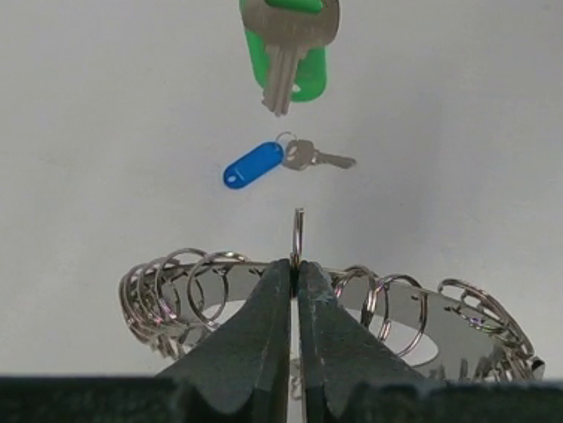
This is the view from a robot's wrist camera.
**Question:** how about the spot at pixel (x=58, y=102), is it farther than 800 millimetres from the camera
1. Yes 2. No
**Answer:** 2. No

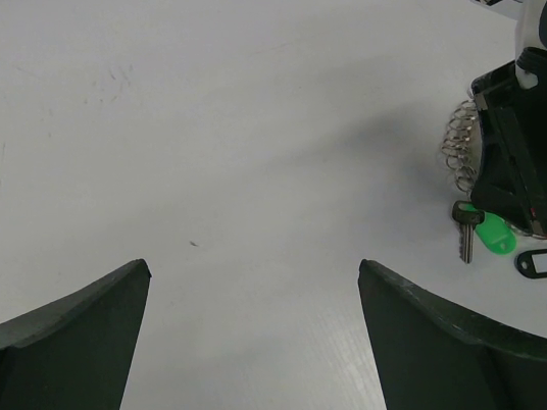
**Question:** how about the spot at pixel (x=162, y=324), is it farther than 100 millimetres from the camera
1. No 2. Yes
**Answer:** 2. Yes

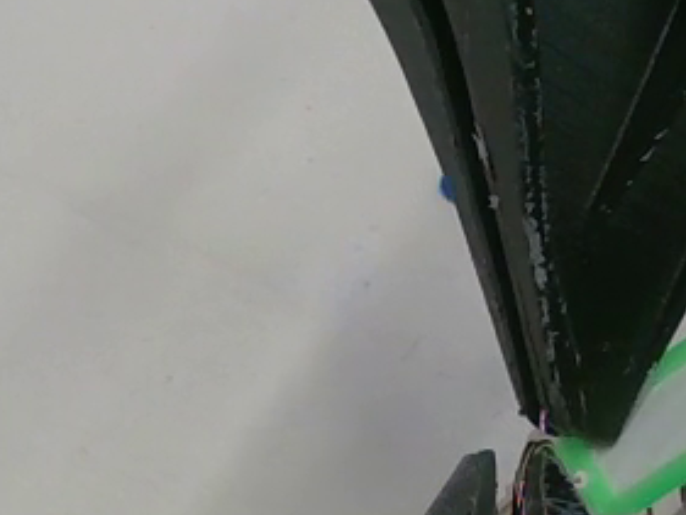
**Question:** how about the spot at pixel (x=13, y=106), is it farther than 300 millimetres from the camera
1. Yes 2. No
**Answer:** 1. Yes

